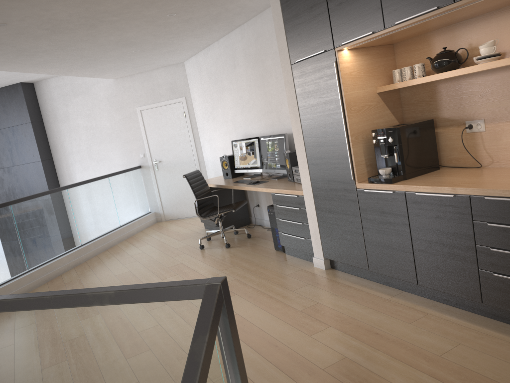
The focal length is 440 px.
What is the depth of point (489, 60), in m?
2.753
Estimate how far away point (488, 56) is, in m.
2.749
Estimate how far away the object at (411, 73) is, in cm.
336.2
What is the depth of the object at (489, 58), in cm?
276.2
